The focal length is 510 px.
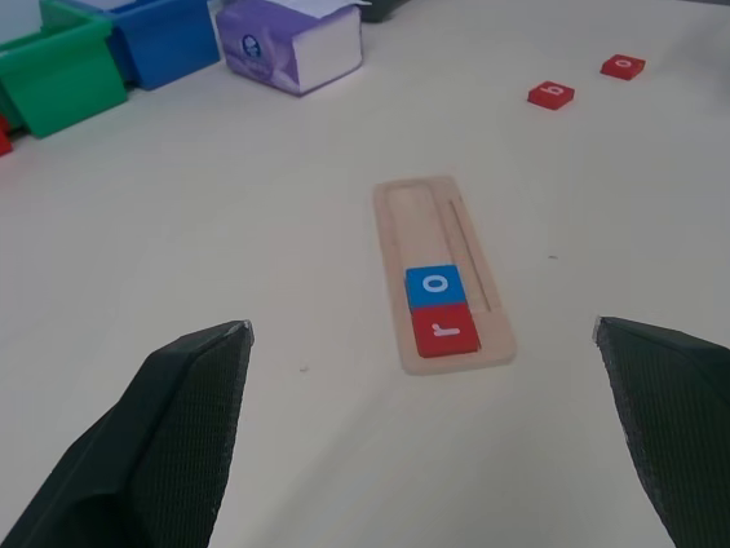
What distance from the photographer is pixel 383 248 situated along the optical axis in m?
0.326

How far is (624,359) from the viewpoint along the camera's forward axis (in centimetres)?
9.0

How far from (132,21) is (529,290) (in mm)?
492

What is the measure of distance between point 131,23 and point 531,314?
0.504 m

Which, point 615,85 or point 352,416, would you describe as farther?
point 615,85

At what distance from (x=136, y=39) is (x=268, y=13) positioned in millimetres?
143

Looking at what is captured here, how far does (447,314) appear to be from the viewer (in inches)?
10.91

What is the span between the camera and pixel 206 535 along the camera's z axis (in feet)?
0.249

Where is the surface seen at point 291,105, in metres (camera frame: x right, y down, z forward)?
(-0.071, -0.164, 0.505)

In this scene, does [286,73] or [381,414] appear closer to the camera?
[381,414]

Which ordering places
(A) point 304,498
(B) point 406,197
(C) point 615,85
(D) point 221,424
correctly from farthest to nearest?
(C) point 615,85
(B) point 406,197
(A) point 304,498
(D) point 221,424

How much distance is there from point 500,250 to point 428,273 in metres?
0.052

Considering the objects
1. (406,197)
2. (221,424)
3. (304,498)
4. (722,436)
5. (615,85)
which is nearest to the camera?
(722,436)

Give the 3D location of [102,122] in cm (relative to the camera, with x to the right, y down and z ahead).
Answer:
(-26.6, -15.4, 52.9)

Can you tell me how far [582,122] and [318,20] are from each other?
0.268 metres

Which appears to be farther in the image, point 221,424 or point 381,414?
point 381,414

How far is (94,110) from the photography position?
21.35 inches

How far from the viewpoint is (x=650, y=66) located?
49.4cm

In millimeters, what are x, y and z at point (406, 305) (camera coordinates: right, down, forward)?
(24, 18, 291)

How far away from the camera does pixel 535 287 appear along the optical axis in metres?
0.291

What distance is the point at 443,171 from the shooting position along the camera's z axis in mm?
386

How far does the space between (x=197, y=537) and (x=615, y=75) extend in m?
0.539

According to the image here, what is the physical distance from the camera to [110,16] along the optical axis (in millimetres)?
529
